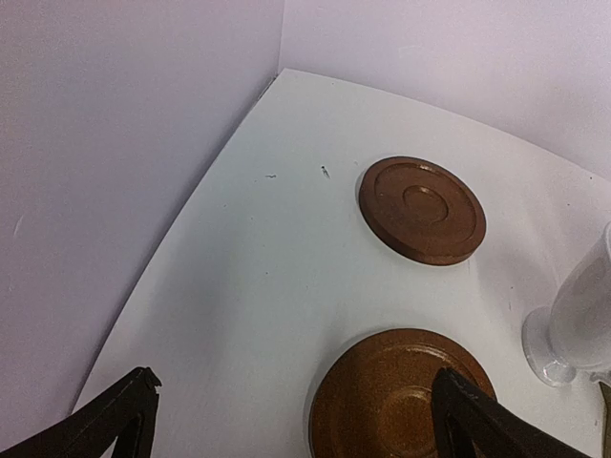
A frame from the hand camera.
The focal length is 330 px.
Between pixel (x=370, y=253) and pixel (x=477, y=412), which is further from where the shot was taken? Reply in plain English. It's pixel (x=370, y=253).
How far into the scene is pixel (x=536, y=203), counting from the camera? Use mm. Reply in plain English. Somewhere near 281 mm.
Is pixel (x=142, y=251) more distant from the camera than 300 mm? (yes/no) No
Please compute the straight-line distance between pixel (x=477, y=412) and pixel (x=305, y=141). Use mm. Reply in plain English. I'd say 265 mm.
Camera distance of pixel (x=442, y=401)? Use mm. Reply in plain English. Depth: 85 mm.
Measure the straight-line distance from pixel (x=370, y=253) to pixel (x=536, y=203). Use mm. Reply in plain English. Estimated: 217 mm.
